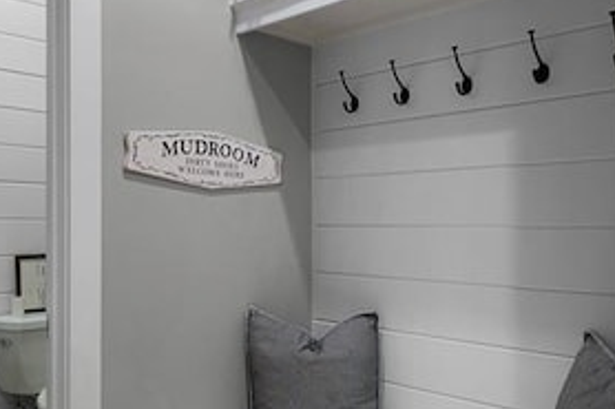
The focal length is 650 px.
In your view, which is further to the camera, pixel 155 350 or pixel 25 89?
pixel 25 89

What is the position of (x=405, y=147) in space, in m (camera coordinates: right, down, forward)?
(0.32, -0.19, 2.08)

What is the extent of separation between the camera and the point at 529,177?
1.78 meters

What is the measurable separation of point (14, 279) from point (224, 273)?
1.61 m

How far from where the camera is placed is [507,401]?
1.79 metres

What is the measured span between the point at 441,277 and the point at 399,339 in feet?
0.86

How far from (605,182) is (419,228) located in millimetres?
597

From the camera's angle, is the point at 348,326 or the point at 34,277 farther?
the point at 34,277

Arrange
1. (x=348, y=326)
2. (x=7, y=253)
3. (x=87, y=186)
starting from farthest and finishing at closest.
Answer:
(x=7, y=253) → (x=348, y=326) → (x=87, y=186)

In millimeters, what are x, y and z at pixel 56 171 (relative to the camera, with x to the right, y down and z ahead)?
(-645, -85, 1714)

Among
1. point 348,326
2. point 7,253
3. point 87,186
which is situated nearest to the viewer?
point 87,186

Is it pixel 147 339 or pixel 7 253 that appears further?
pixel 7 253

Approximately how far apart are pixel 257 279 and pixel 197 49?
76 cm

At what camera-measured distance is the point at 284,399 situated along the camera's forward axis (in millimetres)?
1982

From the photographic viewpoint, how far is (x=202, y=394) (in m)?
1.99

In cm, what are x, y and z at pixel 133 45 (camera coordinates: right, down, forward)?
(-48, -45, 185)

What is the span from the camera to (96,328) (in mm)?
1733

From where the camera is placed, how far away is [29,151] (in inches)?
129

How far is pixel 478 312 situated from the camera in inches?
73.8

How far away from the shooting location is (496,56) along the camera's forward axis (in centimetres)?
186

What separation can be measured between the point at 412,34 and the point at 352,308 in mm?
939

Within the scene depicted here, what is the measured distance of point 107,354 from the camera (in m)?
1.77

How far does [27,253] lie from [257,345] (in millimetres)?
1716
